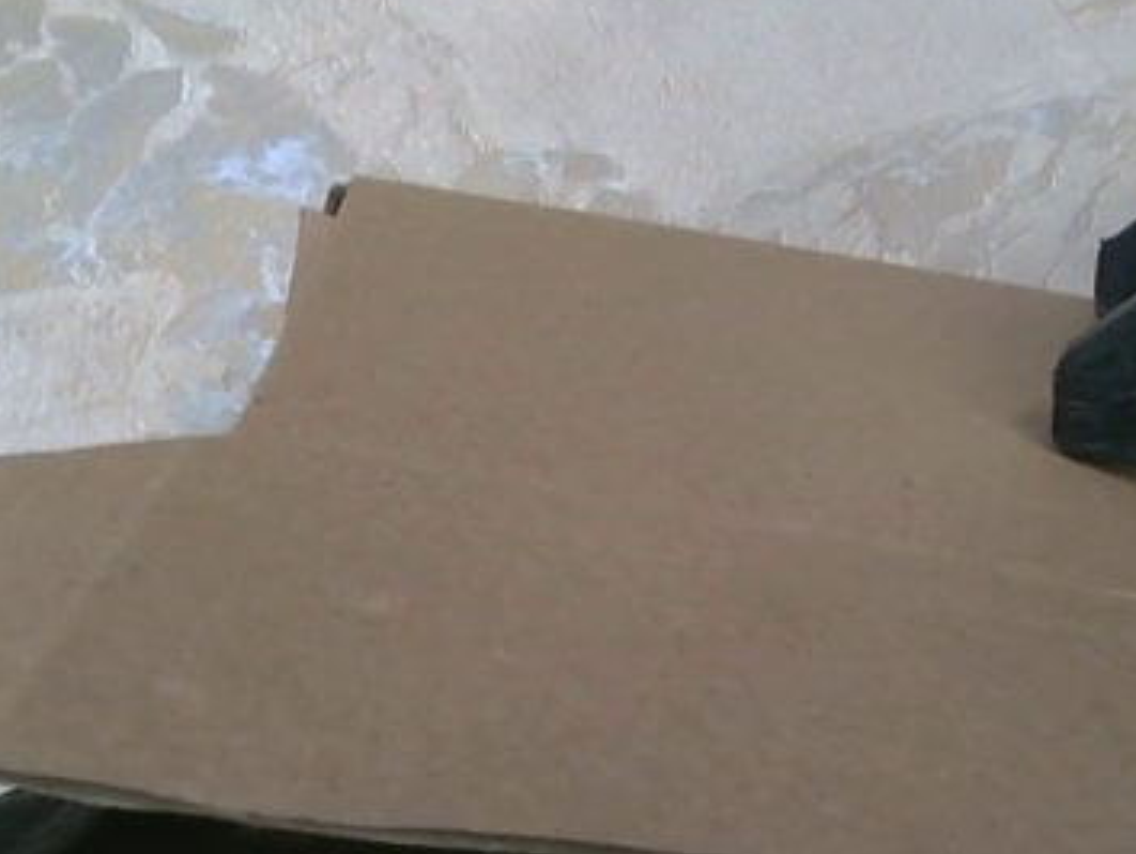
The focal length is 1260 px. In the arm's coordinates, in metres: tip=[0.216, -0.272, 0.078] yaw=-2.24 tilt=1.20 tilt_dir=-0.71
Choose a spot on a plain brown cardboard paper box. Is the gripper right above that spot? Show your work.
Plain brown cardboard paper box: pixel (614, 540)
Going straight down, the gripper lands at: (506, 711)
Offset right in the image ≈ 0.007 m
Offset up in the image ≈ 0.009 m
Image right, in the arm's axes = (cos(yaw), sin(yaw)) = (cos(-2.24), sin(-2.24)) = (-0.620, -0.784)
Image up, in the arm's axes = (-sin(yaw), cos(yaw)) = (0.784, -0.620)
Move = offset right × image right + offset up × image up = 0.007 × (-0.620, -0.784) + 0.009 × (0.784, -0.620) = (0.003, -0.011) m
Goal = tip + move = (0.216, -0.272) + (0.003, -0.011) = (0.219, -0.283) m
Distance to move = √(0.003² + (-0.011)²) = 0.011 m
Lined up (within 0.02 m)? 0.011 < 0.02, so yes
